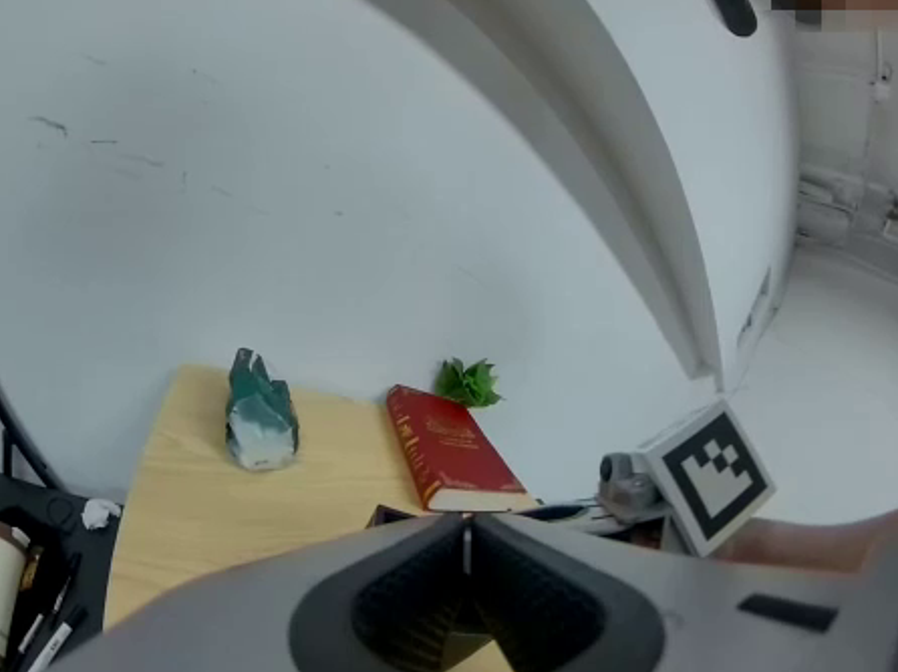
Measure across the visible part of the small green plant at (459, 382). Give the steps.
Actual span ≈ 14.2 cm
Endpoints: (435, 381), (494, 385)
Span in pixels = √((494 − 435)² + (385 − 381)²) = 59 px
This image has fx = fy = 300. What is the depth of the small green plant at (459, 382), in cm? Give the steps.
Distance from the camera = focal length × actual span / span in pixels = 300 × 14.2 / 59 = 72.2 cm
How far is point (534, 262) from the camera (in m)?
0.654
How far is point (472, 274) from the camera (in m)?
0.586
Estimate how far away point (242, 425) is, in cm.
27.7
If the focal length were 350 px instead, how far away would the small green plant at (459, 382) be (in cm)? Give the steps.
Distance from the camera = focal length × actual span / span in pixels = 350 × 14.2 / 59 = 84.2 cm
